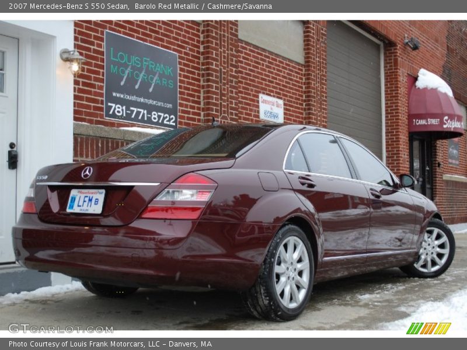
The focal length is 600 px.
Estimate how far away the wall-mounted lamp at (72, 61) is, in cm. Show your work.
Opposite edges: (62, 48), (80, 72)
True size ≈ 31.0 cm
Size in the image = √((80 - 62)² + (72 - 48)²) = 30 px
Depth = focal length × true size / size in the image = 600 × 31.0 / 30 = 620.0 cm
